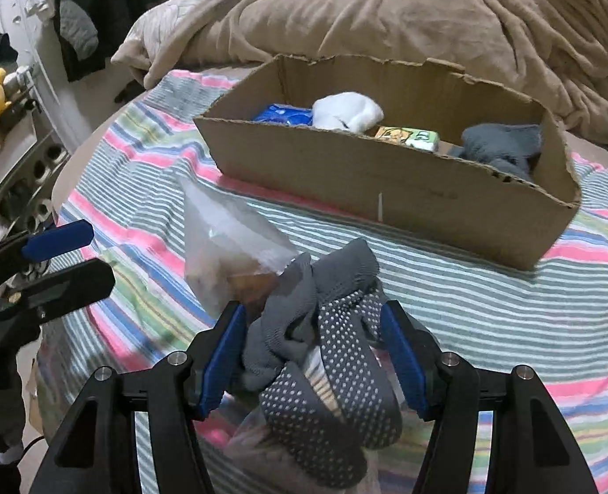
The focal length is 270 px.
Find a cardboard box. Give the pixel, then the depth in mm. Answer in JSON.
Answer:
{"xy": [387, 183], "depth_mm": 140}

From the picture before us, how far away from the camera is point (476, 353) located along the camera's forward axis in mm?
120

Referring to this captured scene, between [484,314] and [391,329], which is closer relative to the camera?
[391,329]

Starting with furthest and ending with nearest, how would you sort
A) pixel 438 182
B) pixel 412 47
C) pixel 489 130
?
pixel 412 47, pixel 489 130, pixel 438 182

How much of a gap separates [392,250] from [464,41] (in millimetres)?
372

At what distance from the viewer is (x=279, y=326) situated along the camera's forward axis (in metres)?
0.106

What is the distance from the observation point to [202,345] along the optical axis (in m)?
0.085

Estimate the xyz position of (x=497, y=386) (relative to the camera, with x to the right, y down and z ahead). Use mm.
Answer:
(60, 45, 61)

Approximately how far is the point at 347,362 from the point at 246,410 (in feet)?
0.202

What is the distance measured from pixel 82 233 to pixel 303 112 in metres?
0.211

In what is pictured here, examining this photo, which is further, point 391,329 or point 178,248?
point 178,248

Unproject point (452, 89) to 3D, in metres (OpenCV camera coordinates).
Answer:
(0.120, -0.127, 0.170)

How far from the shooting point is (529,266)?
0.128m

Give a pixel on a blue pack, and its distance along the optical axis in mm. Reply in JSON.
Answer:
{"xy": [283, 115], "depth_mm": 229}

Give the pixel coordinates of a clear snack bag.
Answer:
(228,245)

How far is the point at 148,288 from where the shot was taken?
0.546 ft

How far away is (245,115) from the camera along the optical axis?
0.220 metres

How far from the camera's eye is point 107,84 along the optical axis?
3.722 ft

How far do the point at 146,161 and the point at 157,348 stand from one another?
0.246m

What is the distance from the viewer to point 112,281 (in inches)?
3.92

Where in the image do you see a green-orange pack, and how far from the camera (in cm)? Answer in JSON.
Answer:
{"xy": [407, 136], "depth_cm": 16.7}
